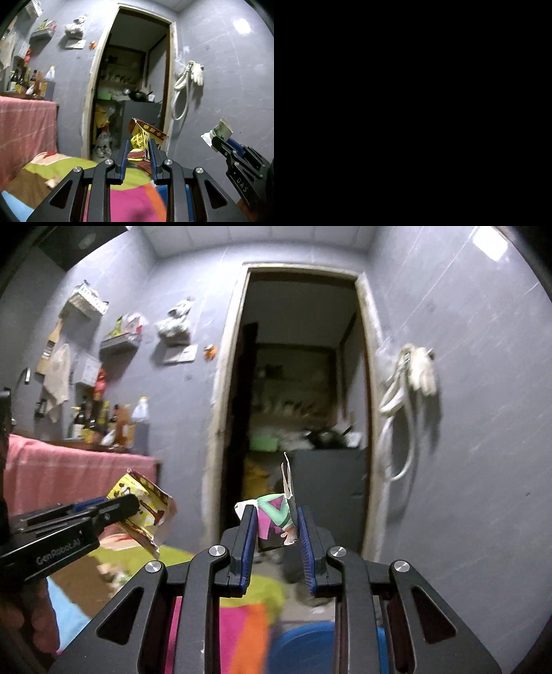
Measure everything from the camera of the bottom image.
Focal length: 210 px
> Let me check the distance from the grey cabinet at pixel (327, 488) to the open doorway at pixel (297, 398). Measure in inches.
49.0 in
> Camera-to-open doorway at pixel (297, 398) range, in inches?
84.3 in
> Report the depth value at the grey cabinet at pixel (327, 488). Measure in inches.
46.3 in
> which one is more distant pixel (435, 521) or pixel (308, 322)
pixel (308, 322)
> Now determine: pixel (212, 290) or pixel (124, 442), which is farther from the camera?
pixel (212, 290)
> Give me the range from the camera to pixel (263, 372). Measure in inches.
85.1 in
> For this image, is the camera closer to pixel (261, 284) or not, when compared with pixel (268, 411)? Return a boolean.
true
